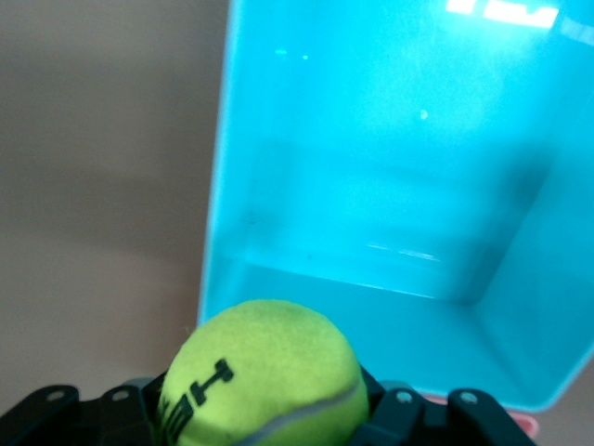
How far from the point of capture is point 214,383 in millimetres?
91

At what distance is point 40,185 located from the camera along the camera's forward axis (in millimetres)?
291

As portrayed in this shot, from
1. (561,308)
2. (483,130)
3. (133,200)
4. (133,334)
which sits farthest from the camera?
(133,334)

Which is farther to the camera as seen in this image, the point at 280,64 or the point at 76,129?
the point at 76,129

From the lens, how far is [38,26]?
0.240 meters

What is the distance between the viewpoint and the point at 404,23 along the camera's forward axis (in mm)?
236

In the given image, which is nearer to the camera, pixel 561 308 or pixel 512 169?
pixel 561 308

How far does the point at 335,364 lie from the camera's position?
0.100m

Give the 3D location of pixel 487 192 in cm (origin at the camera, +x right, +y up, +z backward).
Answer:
(15.1, 2.5, -28.6)

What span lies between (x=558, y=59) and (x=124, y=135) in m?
0.314

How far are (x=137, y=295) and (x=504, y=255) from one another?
0.332 m

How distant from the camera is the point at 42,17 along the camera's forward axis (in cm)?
23.8

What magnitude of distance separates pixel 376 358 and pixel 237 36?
0.219 metres

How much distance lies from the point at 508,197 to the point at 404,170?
88 mm

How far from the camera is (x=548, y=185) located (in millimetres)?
272

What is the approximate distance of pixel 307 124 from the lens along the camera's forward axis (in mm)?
266

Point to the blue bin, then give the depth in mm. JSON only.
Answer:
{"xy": [390, 186], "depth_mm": 286}

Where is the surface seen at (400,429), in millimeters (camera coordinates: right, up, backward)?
(27, -56, -97)

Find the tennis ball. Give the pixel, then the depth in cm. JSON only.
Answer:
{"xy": [264, 372], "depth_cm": 9.2}
